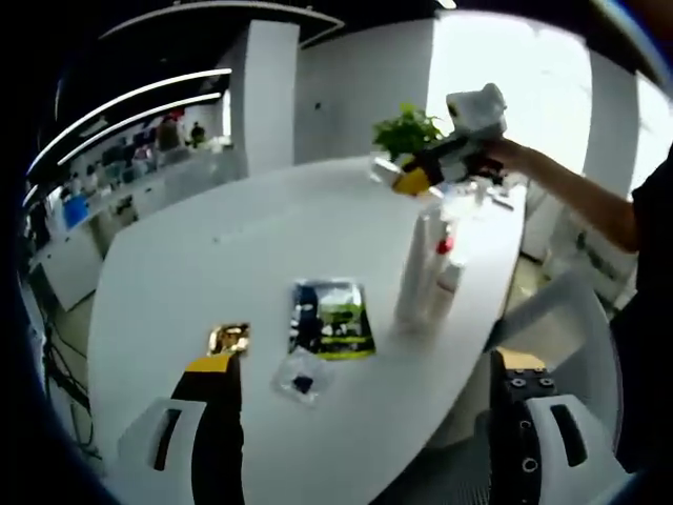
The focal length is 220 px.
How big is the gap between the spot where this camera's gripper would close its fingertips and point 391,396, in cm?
15.7

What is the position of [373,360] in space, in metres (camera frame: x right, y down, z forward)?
(0.020, 0.131, 0.268)

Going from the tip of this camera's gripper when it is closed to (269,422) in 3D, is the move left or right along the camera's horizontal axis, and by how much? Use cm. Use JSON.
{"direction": "left", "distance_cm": 9.7}

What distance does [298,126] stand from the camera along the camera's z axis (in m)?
2.803

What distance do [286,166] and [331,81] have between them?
1.346m

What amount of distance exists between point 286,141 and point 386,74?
5.017 ft

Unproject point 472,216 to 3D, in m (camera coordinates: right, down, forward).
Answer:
(0.393, -0.147, 0.688)

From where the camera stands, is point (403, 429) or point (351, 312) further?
point (351, 312)

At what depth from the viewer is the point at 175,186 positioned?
81.6cm

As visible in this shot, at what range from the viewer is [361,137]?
98.83 inches

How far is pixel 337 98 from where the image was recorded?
2.340 meters

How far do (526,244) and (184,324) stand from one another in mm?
2508

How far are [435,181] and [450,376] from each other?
0.252m

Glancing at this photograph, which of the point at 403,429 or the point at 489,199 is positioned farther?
the point at 489,199

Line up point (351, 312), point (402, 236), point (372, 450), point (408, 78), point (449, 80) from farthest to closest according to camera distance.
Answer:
point (408, 78), point (449, 80), point (402, 236), point (351, 312), point (372, 450)

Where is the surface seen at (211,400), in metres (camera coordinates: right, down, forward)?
(-0.055, 0.053, 0.058)

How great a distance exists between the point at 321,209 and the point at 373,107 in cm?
227.6

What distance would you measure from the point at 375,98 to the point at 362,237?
7.959 feet

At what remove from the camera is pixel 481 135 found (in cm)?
21.5

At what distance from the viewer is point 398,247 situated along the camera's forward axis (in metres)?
0.493

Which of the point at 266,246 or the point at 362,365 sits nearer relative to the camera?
the point at 362,365

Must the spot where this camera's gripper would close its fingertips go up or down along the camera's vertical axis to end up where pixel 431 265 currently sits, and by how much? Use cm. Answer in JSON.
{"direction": "up", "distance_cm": 4.3}

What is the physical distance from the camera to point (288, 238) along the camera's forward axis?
505 millimetres

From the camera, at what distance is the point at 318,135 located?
2.768m

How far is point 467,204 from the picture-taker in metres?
0.778

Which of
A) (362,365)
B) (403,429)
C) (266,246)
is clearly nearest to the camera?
(403,429)

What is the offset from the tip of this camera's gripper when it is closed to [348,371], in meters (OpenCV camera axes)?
(-0.009, 0.090, 0.129)
